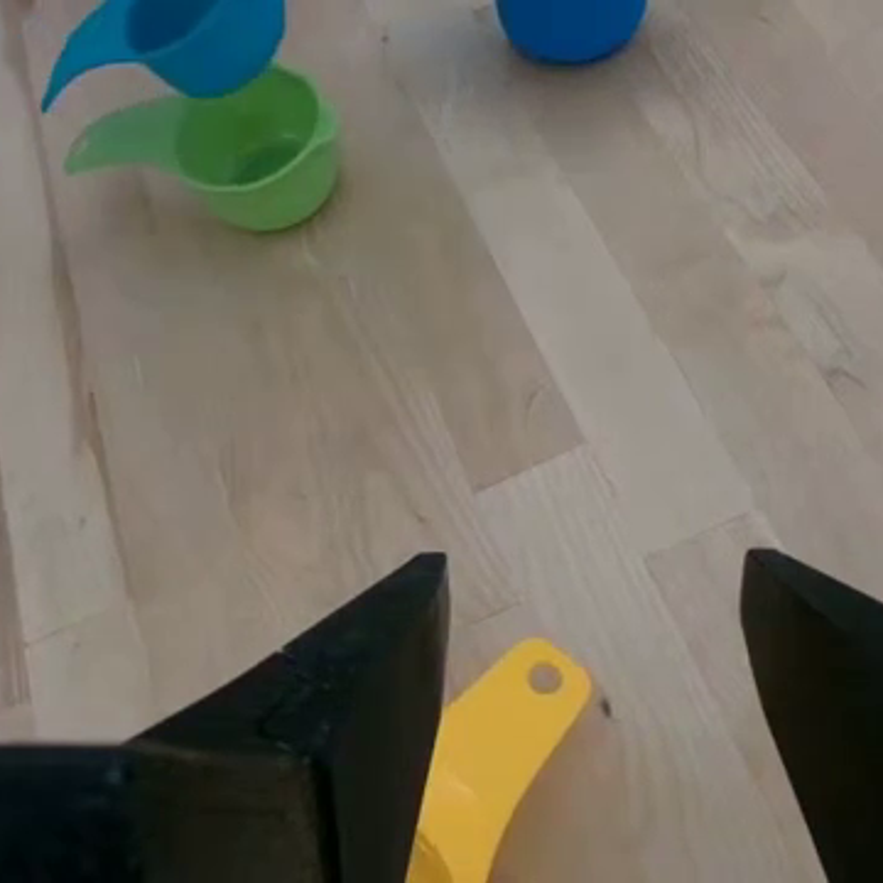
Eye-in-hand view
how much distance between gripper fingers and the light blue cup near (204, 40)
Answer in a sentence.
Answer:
The Euclidean distance from the gripper fingertips to the light blue cup near (204, 40) is 28.0 cm.
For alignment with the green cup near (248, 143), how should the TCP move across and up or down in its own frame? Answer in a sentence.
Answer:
The alignment correction needed for the green cup near (248, 143) in gripper coordinates is 13.7 cm to the left and 6.0 cm up.
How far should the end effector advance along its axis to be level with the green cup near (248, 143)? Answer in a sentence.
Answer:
The approach-axis offset between the TCP and the green cup near (248, 143) is 30.2 cm.
